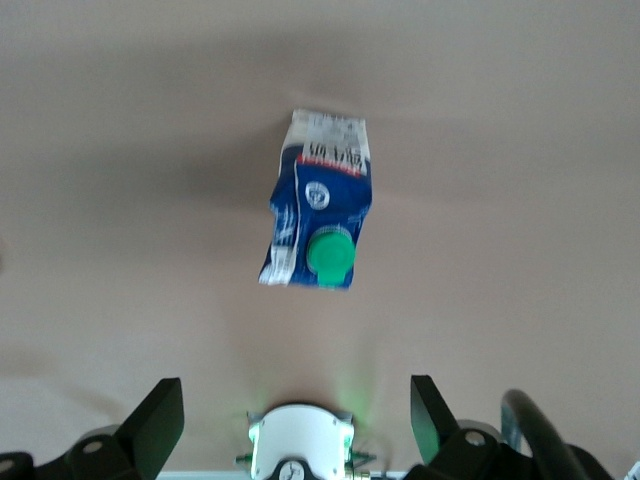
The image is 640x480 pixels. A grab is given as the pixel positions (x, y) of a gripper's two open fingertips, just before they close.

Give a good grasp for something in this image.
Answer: [[261, 215], [370, 238]]

